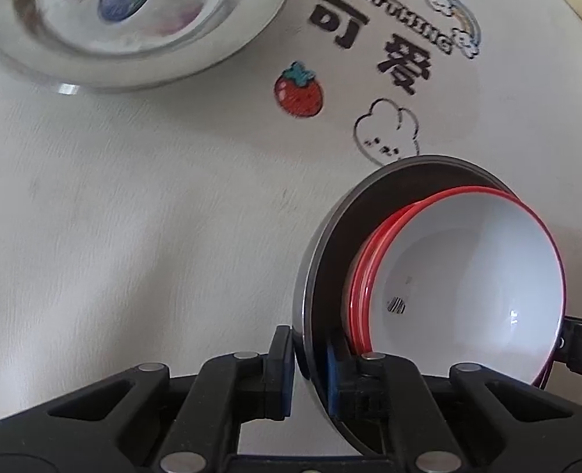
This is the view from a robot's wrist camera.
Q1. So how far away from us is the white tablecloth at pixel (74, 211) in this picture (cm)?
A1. about 17 cm

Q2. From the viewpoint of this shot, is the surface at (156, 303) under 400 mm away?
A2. yes

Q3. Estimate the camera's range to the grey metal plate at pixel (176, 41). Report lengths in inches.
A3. about 7 in

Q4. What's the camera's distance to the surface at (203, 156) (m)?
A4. about 0.19 m

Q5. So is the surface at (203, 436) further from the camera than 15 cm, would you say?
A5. no

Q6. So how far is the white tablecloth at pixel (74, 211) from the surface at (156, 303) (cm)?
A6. about 5 cm

